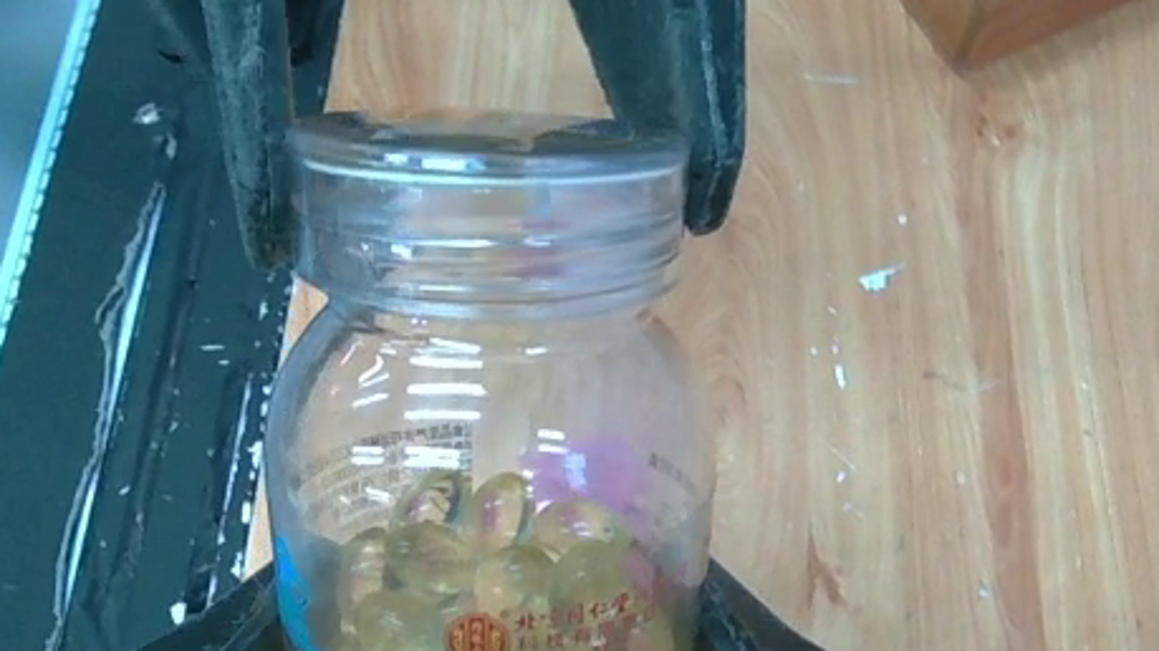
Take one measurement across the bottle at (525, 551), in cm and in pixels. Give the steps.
Physical size ≈ 4.7 cm
Edge pixels: (276, 551), (705, 551)
Size in the image = 705 - 276 = 429 px
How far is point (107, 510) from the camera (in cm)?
36.6
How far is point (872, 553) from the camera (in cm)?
33.0
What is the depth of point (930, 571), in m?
0.325
